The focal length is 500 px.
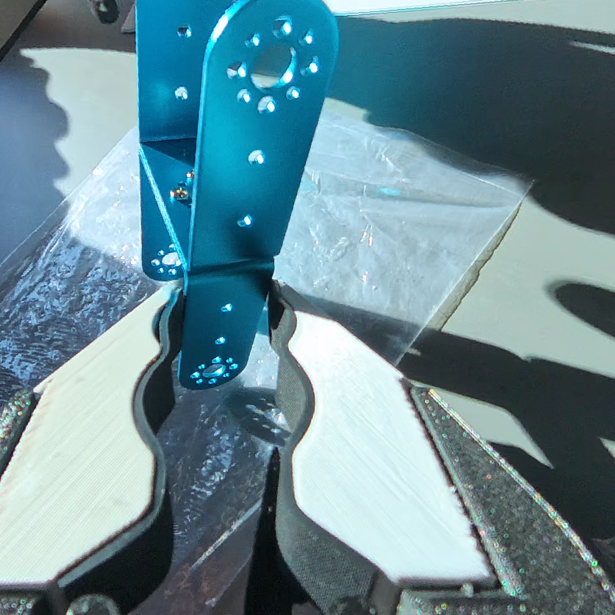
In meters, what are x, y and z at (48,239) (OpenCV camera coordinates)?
(-0.128, -0.032, 0.229)

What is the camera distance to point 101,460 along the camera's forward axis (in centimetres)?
7.3

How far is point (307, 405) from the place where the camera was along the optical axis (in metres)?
0.091

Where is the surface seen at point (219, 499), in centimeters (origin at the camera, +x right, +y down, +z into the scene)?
(-3.2, 6.7, 16.6)

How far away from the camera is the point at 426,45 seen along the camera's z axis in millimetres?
246

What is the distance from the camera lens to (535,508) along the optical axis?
0.076 meters

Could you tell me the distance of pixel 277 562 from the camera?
15.5 cm

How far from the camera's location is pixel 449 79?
0.772ft

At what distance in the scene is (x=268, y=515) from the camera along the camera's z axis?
0.162 meters

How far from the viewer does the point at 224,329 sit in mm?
139

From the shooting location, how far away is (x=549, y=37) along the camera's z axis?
236 millimetres

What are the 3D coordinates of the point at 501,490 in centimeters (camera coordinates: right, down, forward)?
(2.7, 2.8, 7.8)
